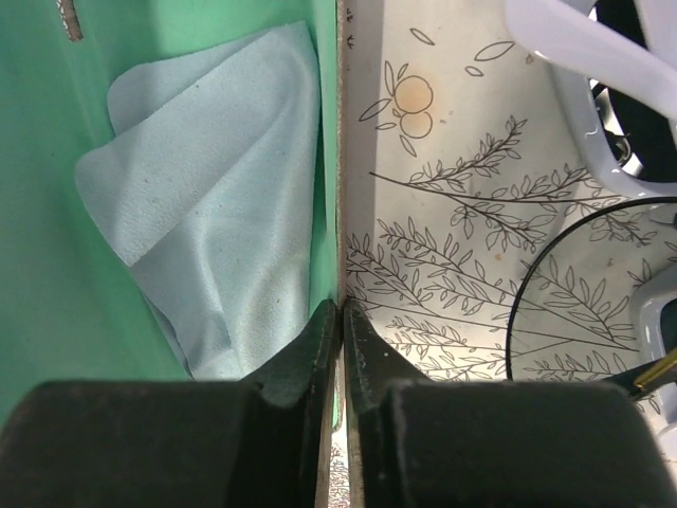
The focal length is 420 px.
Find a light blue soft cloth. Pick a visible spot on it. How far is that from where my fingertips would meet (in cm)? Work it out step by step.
Where the fingertips would meet: at (337, 312), depth ≈ 14.9 cm
Light blue soft cloth: at (198, 195), depth ≈ 13.6 cm
Forward = object depth − fingertip depth = 13.6 − 14.9 = -1.3 cm
Right of the fingertips ≈ -4.6 cm
Down from the fingertips ≈ -4.0 cm
Distance = √(forward² + right² + down²) = √((-1.3)² + (-4.6)² + (-4.0)²) = 6.2 cm
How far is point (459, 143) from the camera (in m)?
0.113
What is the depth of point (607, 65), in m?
0.078
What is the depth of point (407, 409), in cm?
3.5
